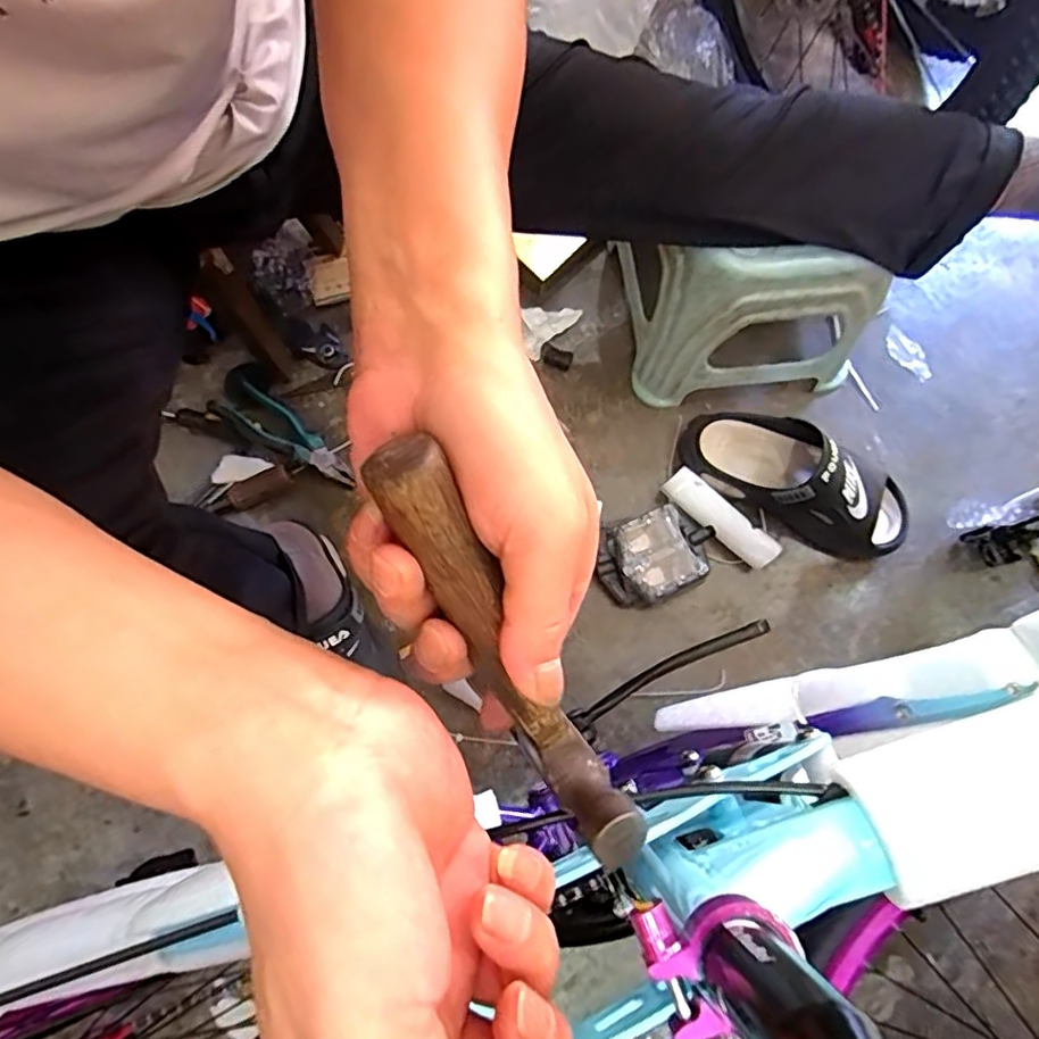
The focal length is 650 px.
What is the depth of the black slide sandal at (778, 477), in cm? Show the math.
Opposite edges: (690, 422), (905, 539)
Actual size ≈ 28.5 cm
Size in the image = √((905 − 690)² + (539 − 422)²) = 245 px
Depth = focal length × actual size ÷ size in the image = 650 × 28.5 ÷ 245 = 75.6 cm
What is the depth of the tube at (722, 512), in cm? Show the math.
Opposite edges: (670, 477), (773, 562)
Actual size ≈ 15.8 cm
Size in the image = √((773 − 670)² + (562 − 477)²) = 134 px
Depth = focal length × actual size ÷ size in the image = 650 × 15.8 ÷ 134 = 76.6 cm
